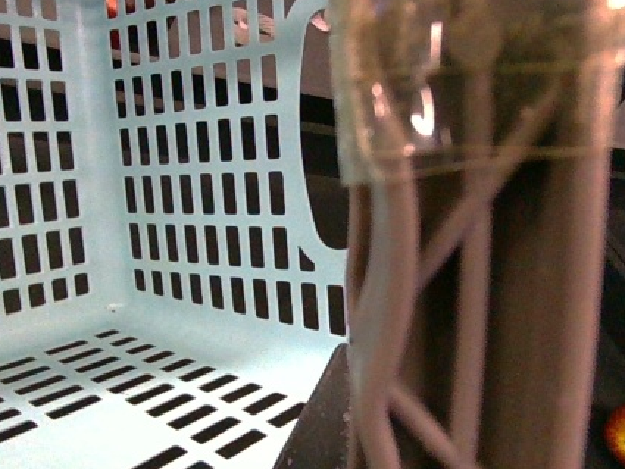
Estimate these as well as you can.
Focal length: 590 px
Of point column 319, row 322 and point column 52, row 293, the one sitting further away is point column 52, row 293.
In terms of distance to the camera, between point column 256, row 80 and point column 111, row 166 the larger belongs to point column 111, row 166.
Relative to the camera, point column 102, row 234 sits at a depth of 34.7 cm.
